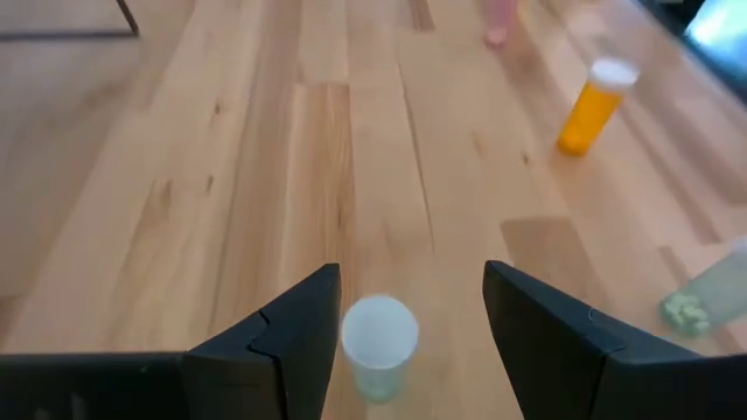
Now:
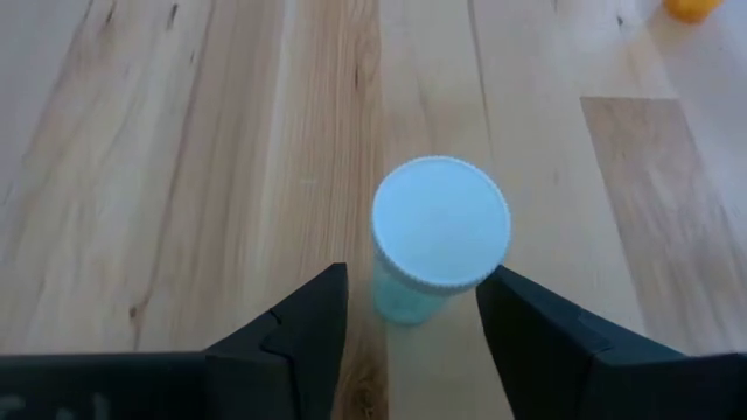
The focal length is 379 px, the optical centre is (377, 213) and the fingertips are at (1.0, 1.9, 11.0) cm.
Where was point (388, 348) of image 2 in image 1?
[367, 416]
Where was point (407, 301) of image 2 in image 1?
[379, 378]
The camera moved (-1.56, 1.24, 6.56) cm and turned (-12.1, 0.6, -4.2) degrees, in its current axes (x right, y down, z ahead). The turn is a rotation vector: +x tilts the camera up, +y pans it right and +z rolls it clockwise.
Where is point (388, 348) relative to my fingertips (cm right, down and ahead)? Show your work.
In image 1: (367, 416)
Lens distortion: small
Corrected for the turn = (367, 416) rotated by (12.1, -0.6, 4.2) degrees = (353, 321)
Disparity in x = 353 - 388 = -35 px
Pixels from centre = 353 - 377 = -24 px
Depth = (focal length · move right - pixels from centre · move ahead) / disparity = (379 · (-1.56) - (-24) · 6.56) / (-35) = (-591.24 - (-157.44)) / (-35) = -433.8 / (-35) = 12.4 cm
Right of the camera = (x - centre x) · depth / focal length = (388 - 377) · 12.4 / 379 = 0.4 cm
Down from the camera = (y - centre y) · depth / focal length = (348 - 213) · 12.4 / 379 = 4.4 cm
From the fingertips = (right, down, depth) - fingertips = (0.4, 4.4, 12.4) - (1.0, 1.9, 11.0) = (-0.6, 2.5, 1.4) cm
Would the fingertips close on that exact spot? no
